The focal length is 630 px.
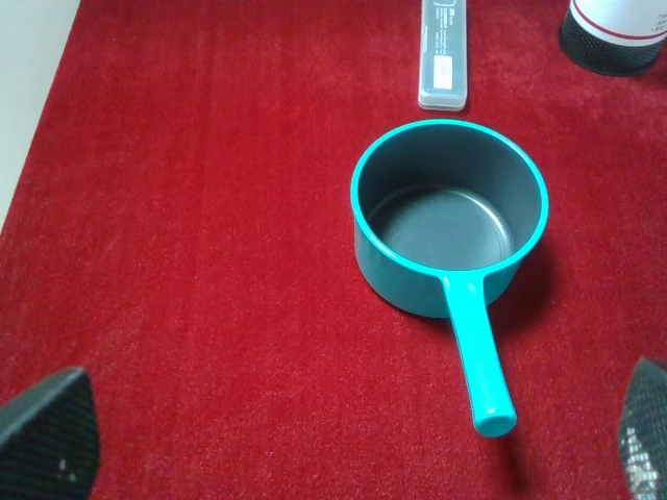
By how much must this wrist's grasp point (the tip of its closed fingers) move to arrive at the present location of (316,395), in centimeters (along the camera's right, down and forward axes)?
(-1.6, 5.2, 23.7)

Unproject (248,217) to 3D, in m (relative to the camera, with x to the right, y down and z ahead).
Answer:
(-0.062, -0.023, 0.429)

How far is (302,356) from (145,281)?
113 millimetres

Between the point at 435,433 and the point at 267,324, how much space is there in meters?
0.117

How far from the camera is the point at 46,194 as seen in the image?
0.438 meters

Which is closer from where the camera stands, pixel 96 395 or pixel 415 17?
pixel 96 395

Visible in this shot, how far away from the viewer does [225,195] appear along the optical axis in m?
0.439

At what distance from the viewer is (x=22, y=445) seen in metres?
0.088

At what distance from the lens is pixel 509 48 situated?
20.72 inches

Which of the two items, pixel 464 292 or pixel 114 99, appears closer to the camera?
pixel 464 292

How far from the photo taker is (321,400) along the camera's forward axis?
359mm

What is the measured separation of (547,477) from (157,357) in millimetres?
227

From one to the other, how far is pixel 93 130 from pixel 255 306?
19.6 cm

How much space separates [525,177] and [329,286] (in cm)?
13.6

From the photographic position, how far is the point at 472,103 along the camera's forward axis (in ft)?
1.606

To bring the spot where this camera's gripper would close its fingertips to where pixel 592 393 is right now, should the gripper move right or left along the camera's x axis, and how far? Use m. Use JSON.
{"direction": "right", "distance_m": 0.039}

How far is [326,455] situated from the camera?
13.47 inches

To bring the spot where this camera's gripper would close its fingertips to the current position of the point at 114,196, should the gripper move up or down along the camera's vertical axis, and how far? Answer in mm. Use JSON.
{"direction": "up", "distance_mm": 68}

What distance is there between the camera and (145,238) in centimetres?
41.9

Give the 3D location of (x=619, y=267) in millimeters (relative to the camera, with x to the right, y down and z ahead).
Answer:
(181, 10, 411)

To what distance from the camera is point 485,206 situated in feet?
1.403

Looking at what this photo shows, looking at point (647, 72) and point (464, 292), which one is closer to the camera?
point (464, 292)

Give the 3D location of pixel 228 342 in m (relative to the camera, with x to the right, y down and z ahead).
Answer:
(-0.066, 0.054, 0.378)

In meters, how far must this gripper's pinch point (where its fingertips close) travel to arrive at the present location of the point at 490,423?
0.181

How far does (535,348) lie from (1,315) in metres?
0.322
